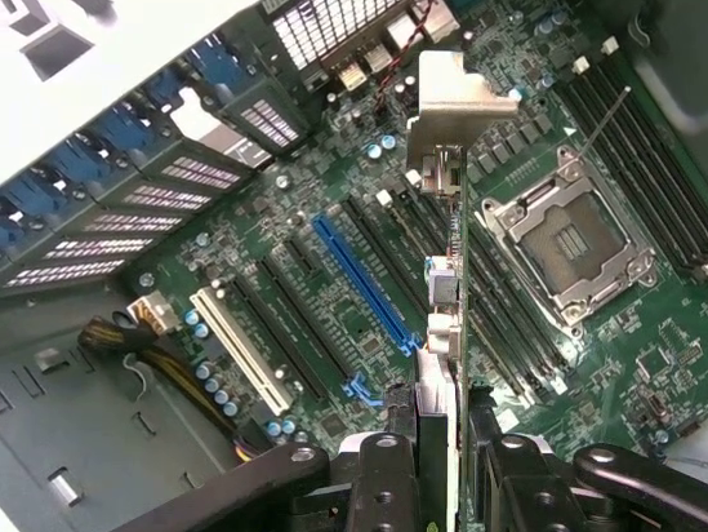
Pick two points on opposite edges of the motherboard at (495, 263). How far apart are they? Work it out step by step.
Real span ≈ 30.6 cm
Edges: (267, 433), (672, 132)
Span in the image = √((672 - 267)² + (433 - 132)²) = 505 px
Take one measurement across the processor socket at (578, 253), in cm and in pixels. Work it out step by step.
Real span ≈ 8.3 cm
Edges: (533, 186), (610, 299)
Span in the image = √((610 - 533)² + (299 - 186)²) = 137 px
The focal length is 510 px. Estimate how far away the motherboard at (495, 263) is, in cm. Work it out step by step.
Distance = focal length · real span / span in the image = 510 · 30.6 / 505 = 30.9 cm
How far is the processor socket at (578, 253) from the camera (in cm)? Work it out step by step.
Distance = focal length · real span / span in the image = 510 · 8.3 / 137 = 30.9 cm
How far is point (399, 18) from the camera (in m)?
0.27
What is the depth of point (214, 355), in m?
0.30
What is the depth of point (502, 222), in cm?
30.3
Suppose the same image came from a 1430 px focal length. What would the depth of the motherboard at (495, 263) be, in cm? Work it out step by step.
Distance = focal length · real span / span in the image = 1430 · 30.6 / 505 = 86.6 cm
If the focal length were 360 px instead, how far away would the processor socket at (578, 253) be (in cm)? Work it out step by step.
Distance = focal length · real span / span in the image = 360 · 8.3 / 137 = 21.8 cm
